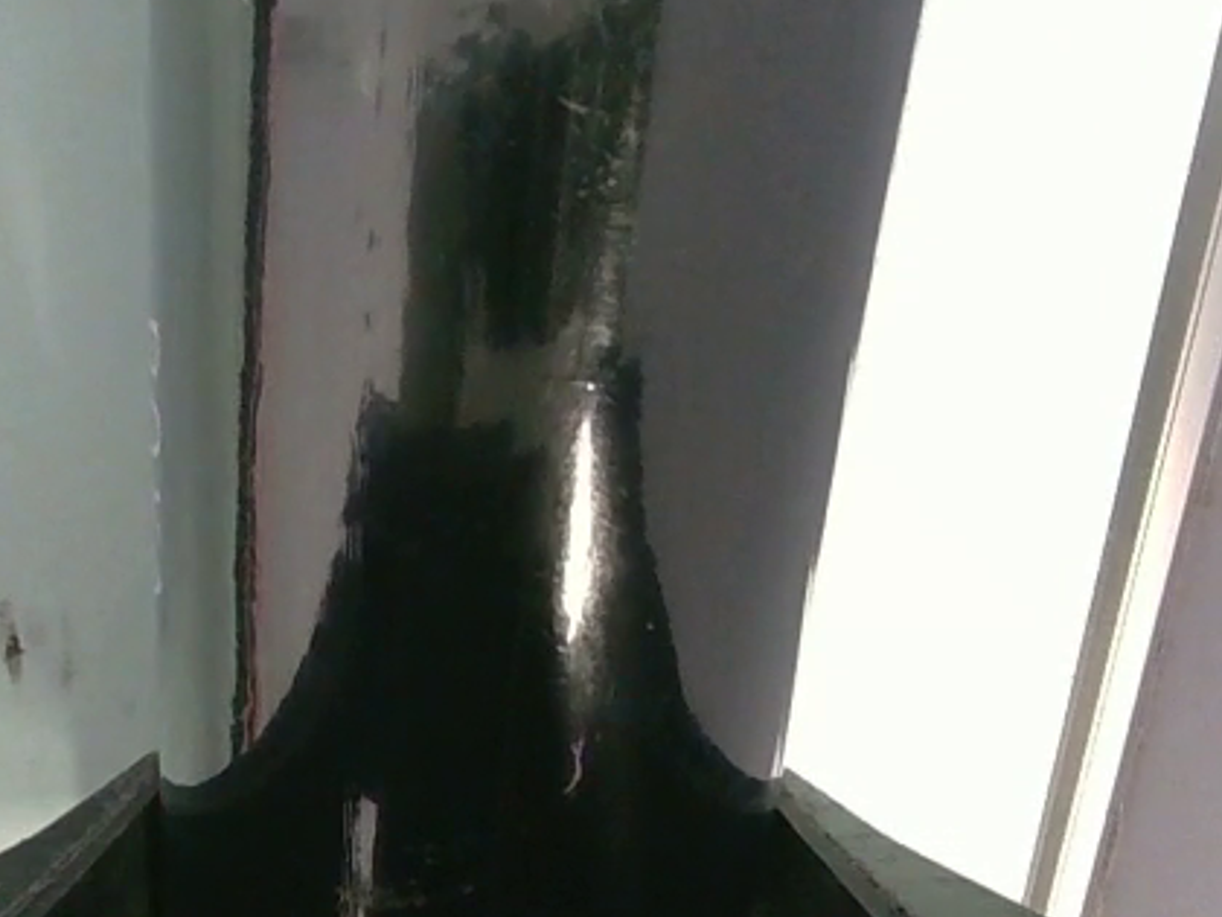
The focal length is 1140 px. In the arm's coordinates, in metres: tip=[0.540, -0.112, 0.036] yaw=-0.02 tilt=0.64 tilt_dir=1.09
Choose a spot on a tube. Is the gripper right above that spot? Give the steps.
Tube: pixel (522, 199)
Where the gripper would land: (444, 753)
Error right in the picture: about -0.010 m (as if seen from straight overhead; perspective puts the point's pixel right of the landing spot)
Error up in the picture: about 0.066 m
Picture right, in the arm's axes = (cos(yaw), sin(yaw)) = (cos(-0.02), sin(-0.02)) = (1.000, -0.020)
Picture up, in the arm's axes = (-sin(yaw), cos(yaw)) = (0.020, 1.000)
Move = error right * picture right + error up * picture up = -0.010 * (1.000, -0.020) + 0.066 * (0.020, 1.000) = (-0.009, 0.066) m
New position = tip + move = (0.540, -0.112) + (-0.009, 0.066) = (0.531, -0.046) m
Length of the move = sqrt((-0.009)^2 + 0.066^2) = 0.067 m
Lined up (within 0.02 m)? 0.067 >= 0.02, so no
